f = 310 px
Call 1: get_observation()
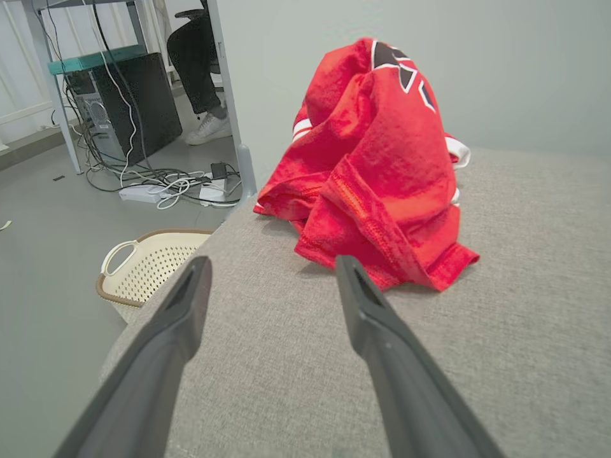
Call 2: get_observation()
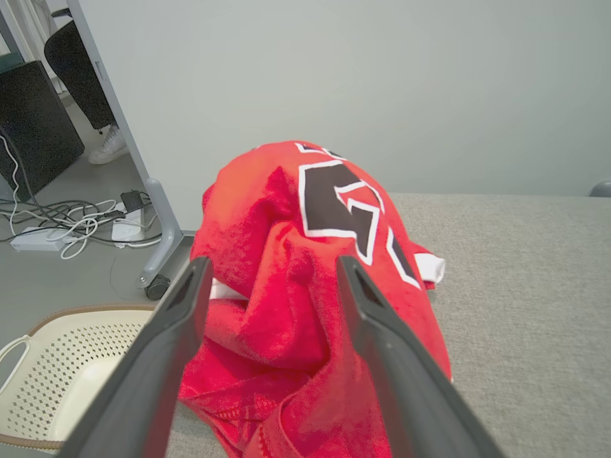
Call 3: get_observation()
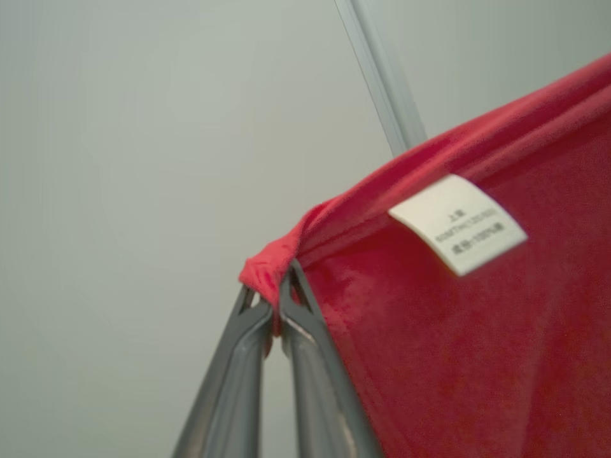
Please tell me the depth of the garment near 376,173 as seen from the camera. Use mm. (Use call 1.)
about 233 mm

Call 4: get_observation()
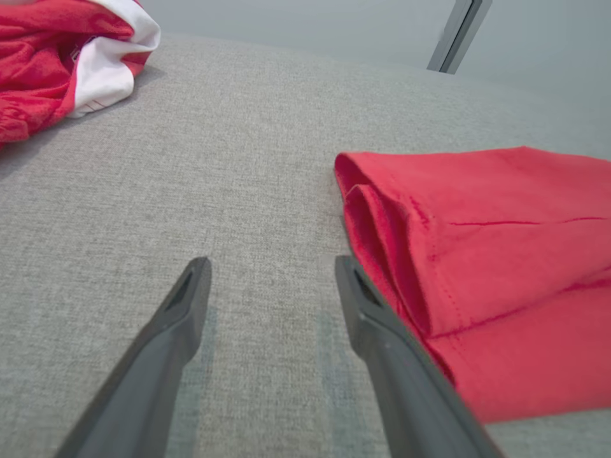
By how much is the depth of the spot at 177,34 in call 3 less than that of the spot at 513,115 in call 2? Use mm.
144 mm

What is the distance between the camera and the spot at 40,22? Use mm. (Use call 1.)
about 1177 mm

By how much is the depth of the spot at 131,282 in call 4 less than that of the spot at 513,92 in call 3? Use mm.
416 mm

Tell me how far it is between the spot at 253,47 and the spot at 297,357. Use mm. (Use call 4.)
about 317 mm

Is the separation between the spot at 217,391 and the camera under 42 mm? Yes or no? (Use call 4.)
no

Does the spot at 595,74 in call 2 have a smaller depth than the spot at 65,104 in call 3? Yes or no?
no

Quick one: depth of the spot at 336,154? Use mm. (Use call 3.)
about 475 mm

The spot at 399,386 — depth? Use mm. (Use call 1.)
about 66 mm

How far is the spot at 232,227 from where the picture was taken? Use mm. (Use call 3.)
about 438 mm

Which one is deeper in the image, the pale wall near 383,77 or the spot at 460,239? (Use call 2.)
the pale wall near 383,77

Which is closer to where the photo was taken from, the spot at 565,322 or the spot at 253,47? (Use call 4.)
the spot at 565,322

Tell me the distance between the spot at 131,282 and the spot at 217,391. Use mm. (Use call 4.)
about 55 mm

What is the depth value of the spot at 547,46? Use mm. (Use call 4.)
about 646 mm

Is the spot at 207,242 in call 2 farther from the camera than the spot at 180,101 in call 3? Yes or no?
no

